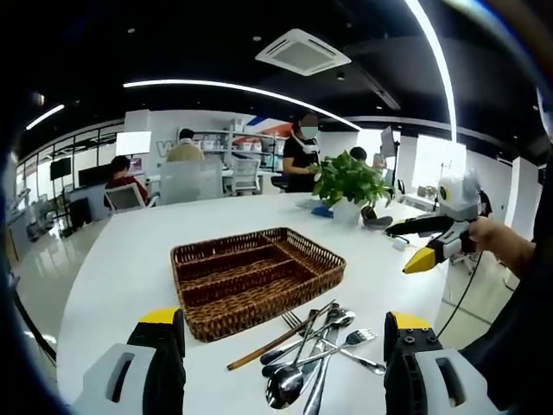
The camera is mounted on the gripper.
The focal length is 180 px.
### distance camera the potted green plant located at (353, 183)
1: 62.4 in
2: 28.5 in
2

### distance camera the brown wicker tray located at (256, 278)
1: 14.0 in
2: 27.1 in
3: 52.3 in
1

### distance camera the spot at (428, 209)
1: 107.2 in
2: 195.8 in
1

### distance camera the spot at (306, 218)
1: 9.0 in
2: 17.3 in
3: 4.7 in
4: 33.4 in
4

